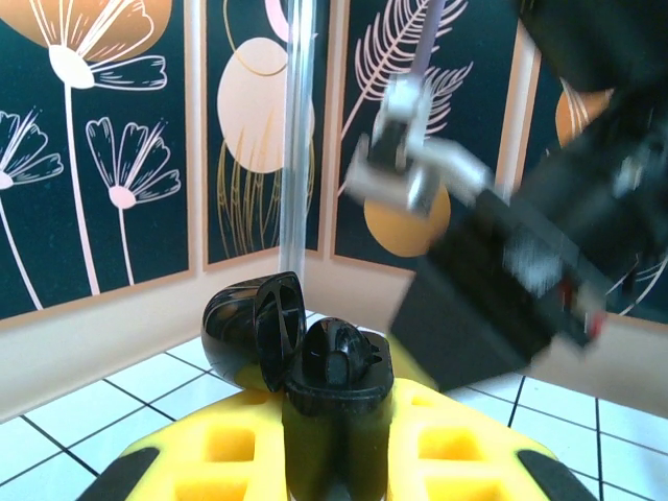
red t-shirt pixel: No red t-shirt visible.
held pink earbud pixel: Not in the image.
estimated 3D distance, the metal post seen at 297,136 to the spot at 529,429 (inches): 26.4
